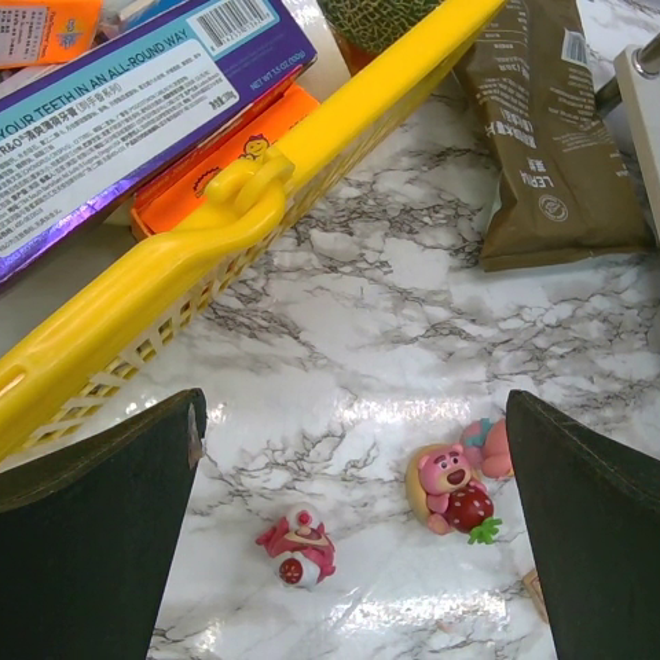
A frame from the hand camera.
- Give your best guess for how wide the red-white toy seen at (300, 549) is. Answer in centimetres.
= 3.4
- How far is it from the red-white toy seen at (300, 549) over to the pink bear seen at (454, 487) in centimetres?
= 11.2
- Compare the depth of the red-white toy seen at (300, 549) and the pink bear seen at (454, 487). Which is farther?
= pink bear
